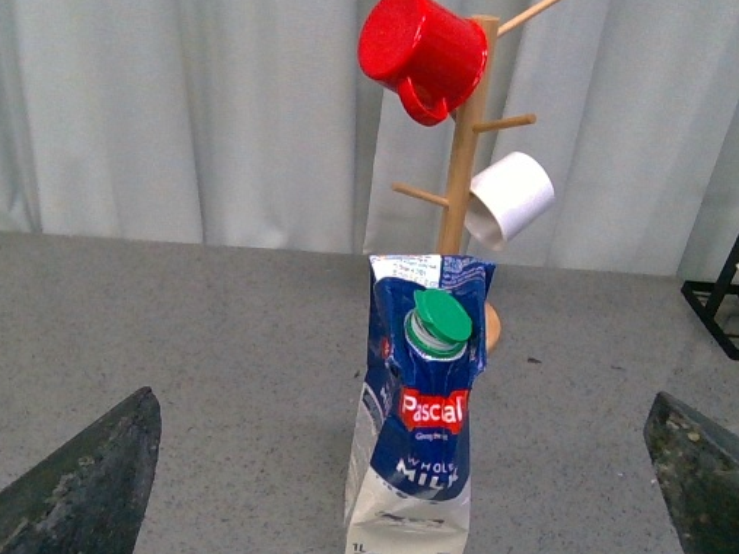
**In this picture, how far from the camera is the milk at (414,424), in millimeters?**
270

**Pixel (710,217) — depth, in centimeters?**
71.7

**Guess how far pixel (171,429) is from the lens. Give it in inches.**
17.7

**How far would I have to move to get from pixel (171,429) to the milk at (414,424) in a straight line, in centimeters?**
25.9

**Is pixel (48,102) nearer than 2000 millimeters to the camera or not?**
Yes.

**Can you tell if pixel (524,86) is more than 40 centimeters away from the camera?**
Yes.

